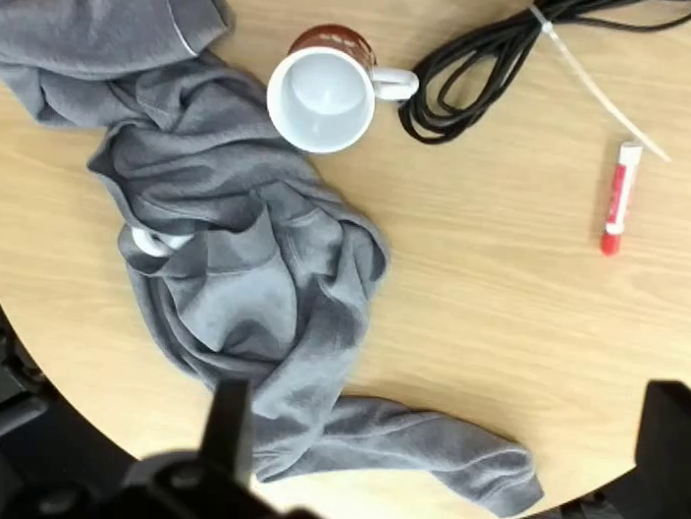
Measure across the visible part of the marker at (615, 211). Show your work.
Actual span ≈ 11.7 cm
Edge pixels: (606, 255), (631, 143)
Span in pixels = √((631 − 606)² + (255 − 143)²) = 115 px
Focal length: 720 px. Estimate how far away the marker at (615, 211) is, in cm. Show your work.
Depth = focal length × actual span / span in pixels = 720 × 11.7 / 115 = 73.3 cm
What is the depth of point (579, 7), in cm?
60.8
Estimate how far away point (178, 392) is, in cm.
94.2
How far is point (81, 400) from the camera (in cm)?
97.1
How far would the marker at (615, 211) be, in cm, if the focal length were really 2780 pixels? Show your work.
Depth = focal length × actual span / span in pixels = 2780 × 11.7 / 115 = 282.8 cm
